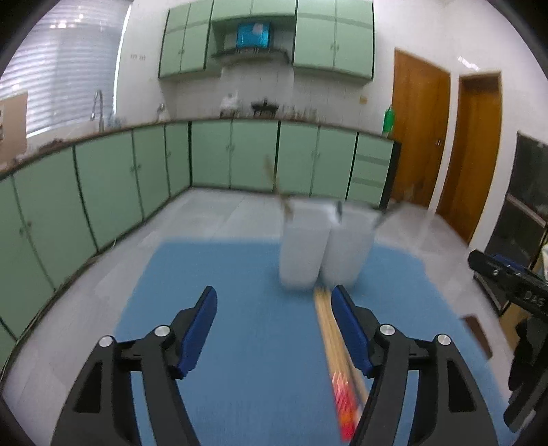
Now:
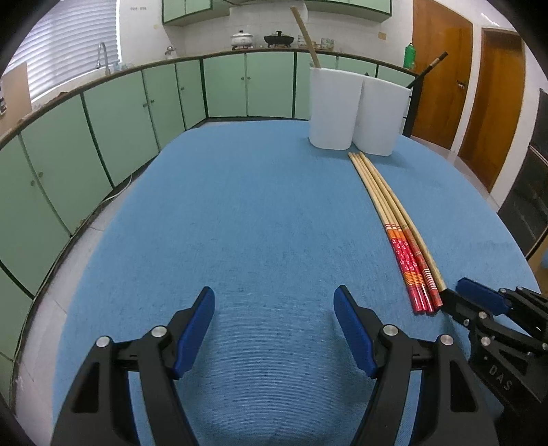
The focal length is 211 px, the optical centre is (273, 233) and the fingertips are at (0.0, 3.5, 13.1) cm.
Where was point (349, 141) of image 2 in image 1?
[316, 277]
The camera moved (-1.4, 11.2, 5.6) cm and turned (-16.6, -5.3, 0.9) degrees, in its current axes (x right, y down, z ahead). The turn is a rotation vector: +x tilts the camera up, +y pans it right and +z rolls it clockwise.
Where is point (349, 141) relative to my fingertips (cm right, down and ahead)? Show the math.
Match in image 1: (316, 277)
Lens distortion: too large to triangulate
Depth ≈ 28.5 cm
Right of the camera ≈ 11.6 cm
Down from the camera ≈ -14.0 cm
Offset = (right, down, depth) − fingertips = (11.6, -14.0, 28.5) − (0.0, 3.5, 13.1) = (11.6, -17.5, 15.4) cm
Is that point where the fingertips would close? no
